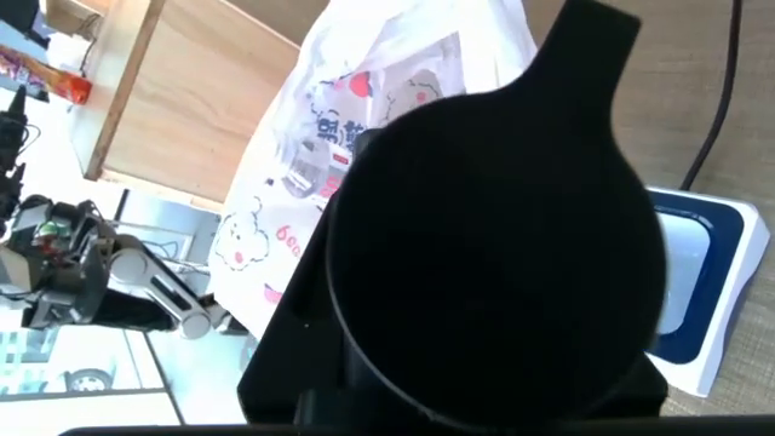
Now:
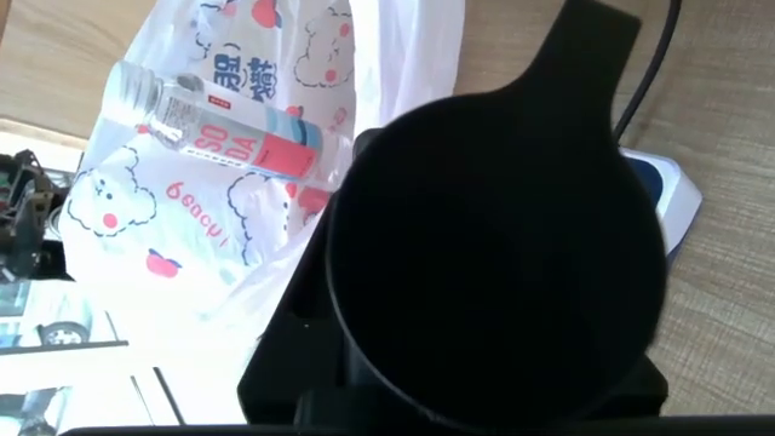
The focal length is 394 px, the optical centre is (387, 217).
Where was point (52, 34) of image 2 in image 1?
[160, 102]
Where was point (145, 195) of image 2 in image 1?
[261, 237]
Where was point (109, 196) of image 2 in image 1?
[238, 237]
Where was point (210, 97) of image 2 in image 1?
[334, 155]
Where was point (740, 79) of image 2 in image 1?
out of view
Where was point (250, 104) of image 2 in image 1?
hidden
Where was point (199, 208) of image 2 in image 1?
[298, 249]
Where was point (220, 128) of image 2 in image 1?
[337, 179]
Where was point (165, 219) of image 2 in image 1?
[274, 258]
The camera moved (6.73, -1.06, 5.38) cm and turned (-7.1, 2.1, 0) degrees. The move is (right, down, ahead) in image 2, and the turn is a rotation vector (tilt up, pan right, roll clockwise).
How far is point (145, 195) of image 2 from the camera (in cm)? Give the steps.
Same point in image 1: (261, 237)
Lens distortion: small
Without the rotation = (261, 237) rotated by (7.1, -2.1, 0) degrees = (245, 188)
Parallax in x = 245 - 145 = 100 px
Pixels from centre = 245 - 387 = -142 px
Depth = (focal length * move right - pixels from centre * move ahead) / parallax = (394 * 6.73 - (-142) * 5.38) / 100 = (2651.62 - (-763.96)) / 100 = 3415.58 / 100 = 34.2 cm
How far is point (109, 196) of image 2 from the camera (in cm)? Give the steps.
Same point in image 1: (238, 237)
Lens distortion: small
Without the rotation = (238, 237) rotated by (7.1, -2.1, 0) degrees = (221, 188)
Parallax in x = 221 - 109 = 112 px
Pixels from centre = 221 - 387 = -166 px
Depth = (focal length * move right - pixels from centre * move ahead) / parallax = (394 * 6.73 - (-166) * 5.38) / 112 = (2651.62 - (-893.08)) / 112 = 3544.7 / 112 = 31.6 cm
